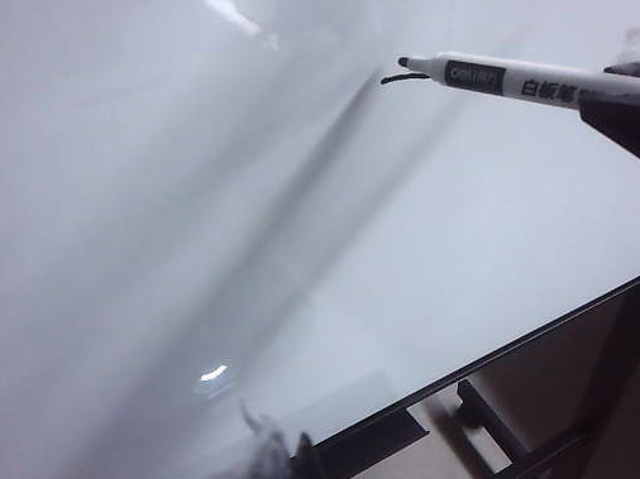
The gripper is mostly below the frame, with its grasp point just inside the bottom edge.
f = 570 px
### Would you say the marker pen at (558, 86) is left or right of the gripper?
Right.

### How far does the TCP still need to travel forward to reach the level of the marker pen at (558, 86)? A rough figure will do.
6 inches.

